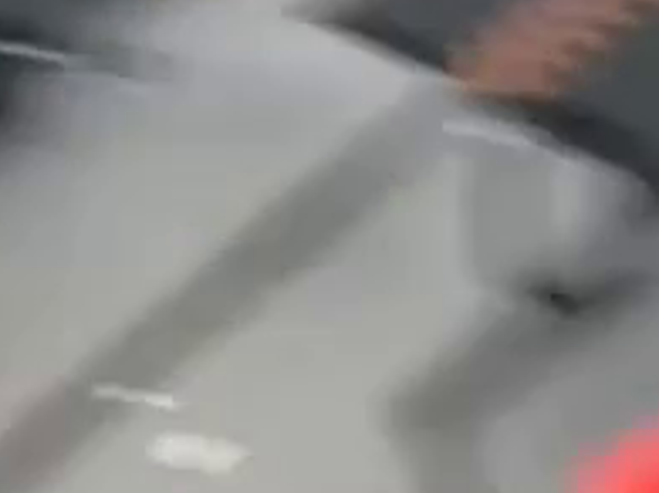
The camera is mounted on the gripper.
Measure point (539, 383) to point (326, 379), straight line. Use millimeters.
About 1079 millimeters

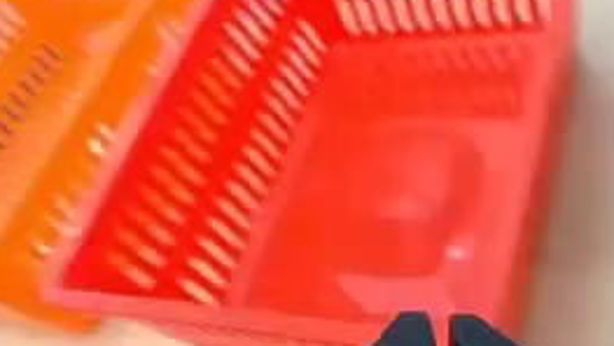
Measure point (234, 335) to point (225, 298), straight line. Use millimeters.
About 50 millimeters

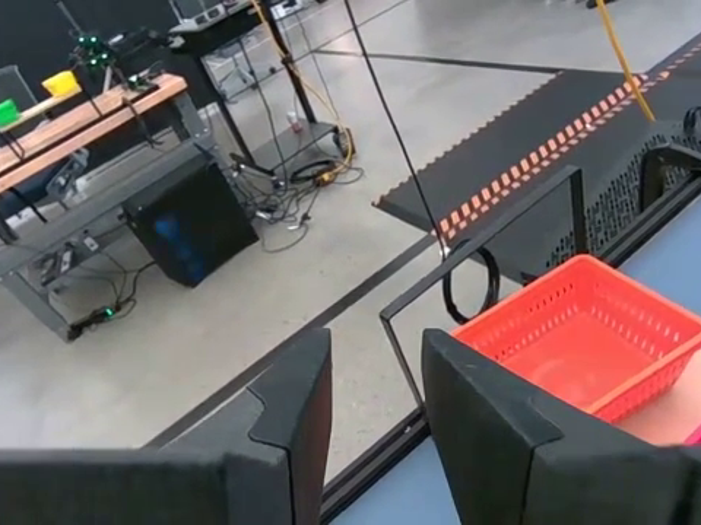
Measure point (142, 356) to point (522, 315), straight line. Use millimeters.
About 2011 millimeters

